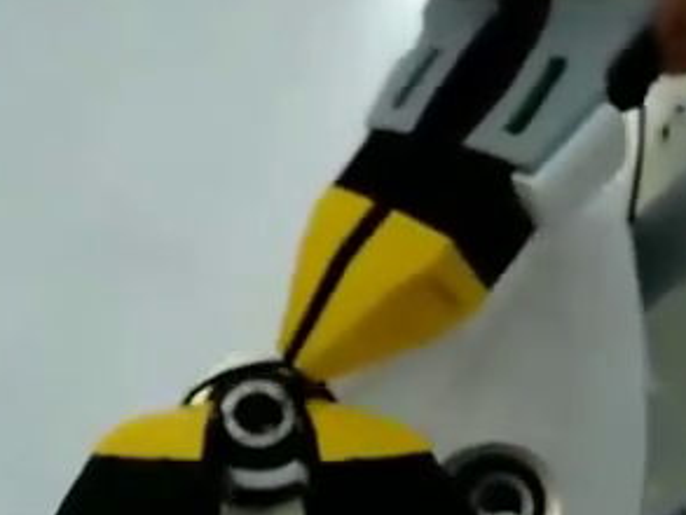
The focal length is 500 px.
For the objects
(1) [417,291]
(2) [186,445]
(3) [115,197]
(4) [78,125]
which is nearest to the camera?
(2) [186,445]

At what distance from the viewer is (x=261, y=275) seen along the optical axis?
18.5cm

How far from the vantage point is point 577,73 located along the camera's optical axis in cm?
10.7

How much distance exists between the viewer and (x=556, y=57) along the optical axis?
0.371ft

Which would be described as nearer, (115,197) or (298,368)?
(298,368)

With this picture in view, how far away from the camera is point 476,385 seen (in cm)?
16.6

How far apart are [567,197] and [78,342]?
156mm

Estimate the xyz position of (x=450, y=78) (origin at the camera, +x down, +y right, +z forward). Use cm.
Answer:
(-5.1, 3.3, 13.8)

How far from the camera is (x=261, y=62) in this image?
0.944 feet

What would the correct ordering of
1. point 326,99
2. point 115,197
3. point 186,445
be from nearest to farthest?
point 186,445 < point 115,197 < point 326,99

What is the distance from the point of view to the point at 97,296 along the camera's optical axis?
167 mm

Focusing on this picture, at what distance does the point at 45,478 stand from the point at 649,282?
283 millimetres

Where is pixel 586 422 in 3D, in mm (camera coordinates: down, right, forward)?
(62, 90, 160)

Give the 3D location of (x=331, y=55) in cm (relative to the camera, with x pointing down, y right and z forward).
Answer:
(-13.0, -0.5, 30.2)

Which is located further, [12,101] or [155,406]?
[12,101]

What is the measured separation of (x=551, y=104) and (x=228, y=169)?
15.2 cm

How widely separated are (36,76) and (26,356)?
20.5cm

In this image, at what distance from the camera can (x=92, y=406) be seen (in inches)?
5.52

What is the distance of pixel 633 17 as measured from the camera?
10.1 cm

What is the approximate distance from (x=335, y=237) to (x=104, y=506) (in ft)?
0.29

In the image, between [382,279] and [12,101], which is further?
[12,101]

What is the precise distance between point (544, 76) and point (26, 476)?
18.5cm

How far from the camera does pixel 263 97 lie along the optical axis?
26.2cm
